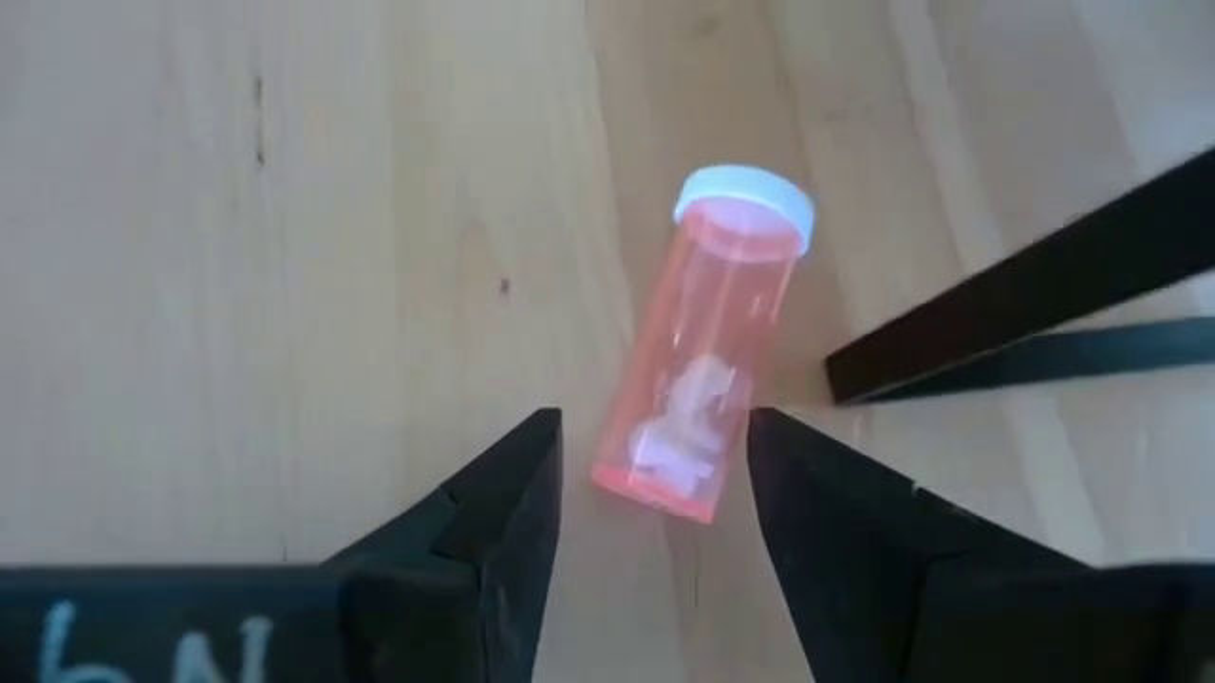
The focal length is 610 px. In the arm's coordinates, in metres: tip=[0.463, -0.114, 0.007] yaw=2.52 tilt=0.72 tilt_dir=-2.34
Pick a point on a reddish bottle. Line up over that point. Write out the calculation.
Reddish bottle: at (693, 351)
Where the gripper would land: (663, 438)
Gap right in the image ≈ 0.005 m
Gap up in the image ≈ 0.016 m
Image right, in the arm's axes = (cos(yaw), sin(yaw)) = (cos(2.52), sin(2.52)) = (-0.813, 0.582)
Image up, in the arm's axes = (-sin(yaw), cos(yaw)) = (-0.582, -0.813)
Move = gap right * image right + gap up * image up = 0.005 * (-0.813, 0.582) + 0.016 * (-0.582, -0.813) = (-0.013, -0.010) m
Target = tip + move = (0.463, -0.114) + (-0.013, -0.010) = (0.450, -0.124) m
Distance to move = sqrt((-0.013)^2 + (-0.010)^2) = 0.016 m
Lined up before the move (within 0.02 m)? 0.016 < 0.02, so yes
